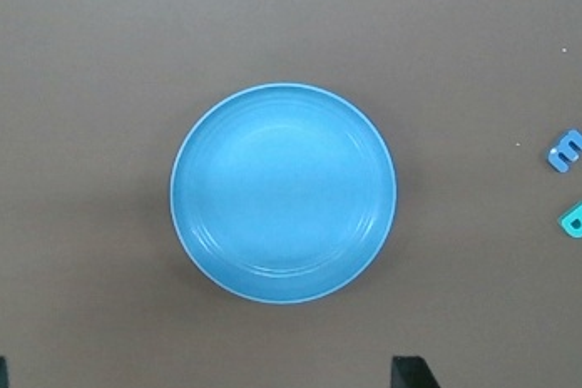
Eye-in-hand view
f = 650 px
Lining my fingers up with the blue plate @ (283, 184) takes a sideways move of 4.6cm right.
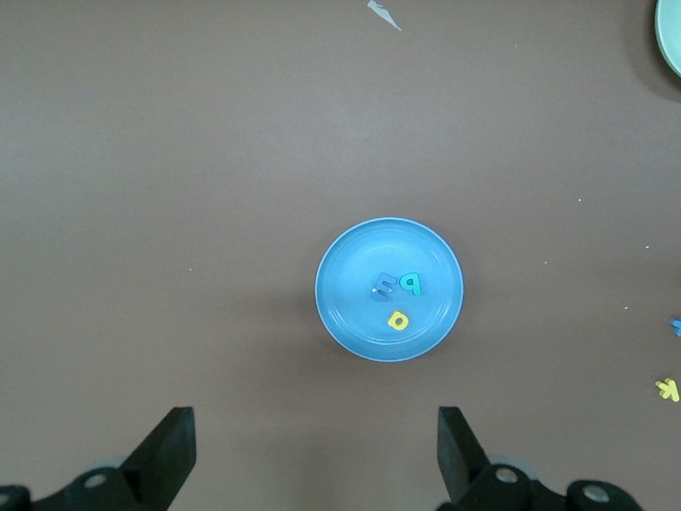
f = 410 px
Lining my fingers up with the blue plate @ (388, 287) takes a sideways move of 7.2cm right.
